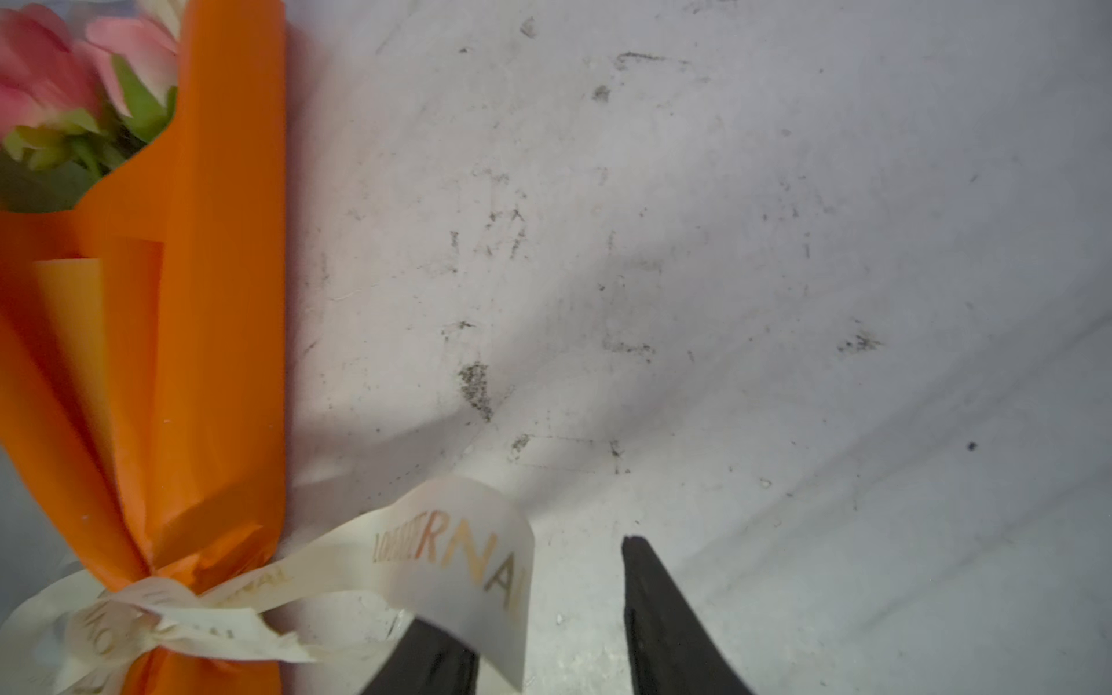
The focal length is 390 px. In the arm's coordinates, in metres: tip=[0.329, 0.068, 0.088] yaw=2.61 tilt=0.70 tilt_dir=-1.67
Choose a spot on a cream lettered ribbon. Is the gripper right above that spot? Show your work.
Cream lettered ribbon: pixel (457, 582)
Going straight down, the gripper lands at: (544, 559)
Error right in the picture ≈ -0.010 m
Error up in the picture ≈ 0.002 m
Picture right, in the arm's axes = (cos(yaw), sin(yaw)) = (cos(2.61), sin(2.61)) = (-0.862, 0.507)
Picture up, in the arm's axes = (-sin(yaw), cos(yaw)) = (-0.507, -0.862)
Move = error right × picture right + error up × picture up = -0.010 × (-0.862, 0.507) + 0.002 × (-0.507, -0.862) = (0.008, -0.007) m
Goal = tip + move = (0.329, 0.068) + (0.008, -0.007) = (0.337, 0.061) m
Length of the move = √(0.008² + (-0.007)²) = 0.011 m
Lined up (within 0.02 m)? 0.011 < 0.02, so yes
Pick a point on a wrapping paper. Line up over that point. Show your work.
Wrapping paper: pixel (145, 278)
Going straight down, the gripper lands at: (544, 559)
Error right in the picture ≈ -0.220 m
Error up in the picture ≈ 0.094 m
Picture right, in the arm's axes = (cos(yaw), sin(yaw)) = (cos(2.61), sin(2.61)) = (-0.862, 0.507)
Picture up, in the arm's axes = (-sin(yaw), cos(yaw)) = (-0.507, -0.862)
Move = error right × picture right + error up × picture up = -0.220 × (-0.862, 0.507) + 0.094 × (-0.507, -0.862) = (0.142, -0.193) m
Goal = tip + move = (0.329, 0.068) + (0.142, -0.193) = (0.471, -0.125) m
Length of the move = √(0.142² + (-0.193)²) = 0.240 m
Already lined up (within 0.02 m)? 0.240 ≥ 0.02, so no
